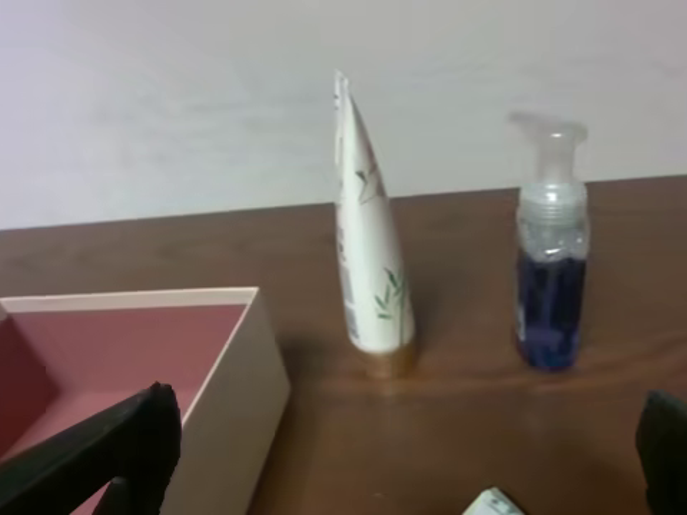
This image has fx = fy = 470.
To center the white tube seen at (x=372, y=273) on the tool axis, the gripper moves 2.4 cm to the left and 6.3 cm down.
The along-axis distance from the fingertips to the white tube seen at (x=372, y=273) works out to 19.3 cm.
